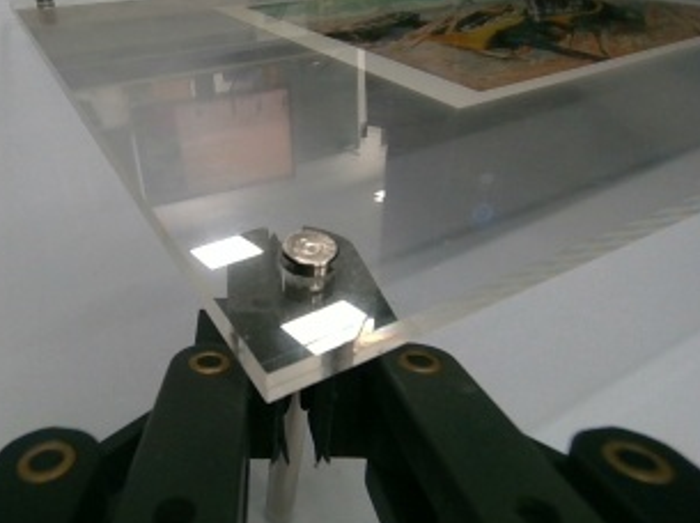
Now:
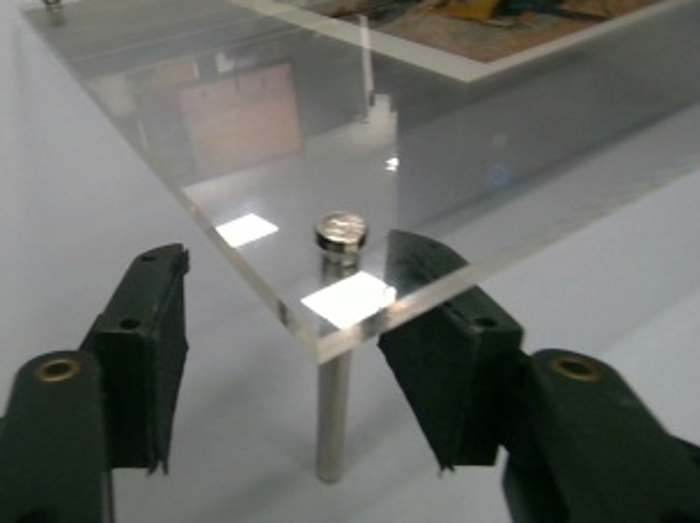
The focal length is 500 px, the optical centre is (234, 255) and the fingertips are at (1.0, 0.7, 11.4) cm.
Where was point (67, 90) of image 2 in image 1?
[51, 91]
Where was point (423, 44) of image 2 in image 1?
[417, 68]
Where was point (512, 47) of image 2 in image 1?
[507, 77]
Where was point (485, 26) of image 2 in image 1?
[480, 56]
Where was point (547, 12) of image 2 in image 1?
[543, 48]
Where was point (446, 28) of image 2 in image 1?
[441, 55]
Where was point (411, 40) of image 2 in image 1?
[406, 63]
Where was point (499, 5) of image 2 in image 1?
[495, 38]
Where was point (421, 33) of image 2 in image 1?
[415, 57]
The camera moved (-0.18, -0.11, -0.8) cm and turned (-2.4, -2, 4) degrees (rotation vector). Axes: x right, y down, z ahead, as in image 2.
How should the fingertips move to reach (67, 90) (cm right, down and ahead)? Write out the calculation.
In image 1: (51, 91)
Lens distortion: small
Without the rotation = (51, 91) rotated by (2.4, 2, -4) degrees = (56, 82)
Shift in x = 56 − 67 = -11 px
Pixels from centre = 56 − 234 = -178 px
Depth = (focal length × move right − pixels from centre × move ahead) ÷ shift = (500 × (-0.18) − (-178) × (-0.8)) ÷ (-11) = (-90 − 142.4) ÷ (-11) = -232.4 ÷ (-11) = 21.1 cm
Right of the camera = (x − centre x) × depth ÷ focal length = (67 − 234) × 21.1 ÷ 500 = -7.0 cm
Down from the camera = (y − centre y) × depth ÷ focal length = (90 − 255) × 21.1 ÷ 500 = -7.0 cm
From the fingertips = (right, down, depth) − fingertips = (-7.0, -7.0, 21.1) − (1.0, 0.7, 11.4) = (-8.0, -7.7, 9.7) cm
Between the fingers? no
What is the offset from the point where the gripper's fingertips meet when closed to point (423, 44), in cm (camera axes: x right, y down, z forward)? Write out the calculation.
In image 1: (417, 68)
Lens distortion: small, but the point shifts too little to triangulate reliably
Depth by eye ≈ 15.1 cm
Right of the camera = (x − centre x) × depth ÷ focal length = (423 − 234) × 15.1 ÷ 500 = 5.7 cm
Down from the camera = (y − centre y) × depth ÷ focal length = (44 − 255) × 15.1 ÷ 500 = -6.4 cm
From the fingertips = (right, down, depth) − fingertips = (5.7, -6.4, 15.1) − (1.0, 0.7, 11.4) = (4.7, -7.1, 3.7) cm
Between the fingers? no
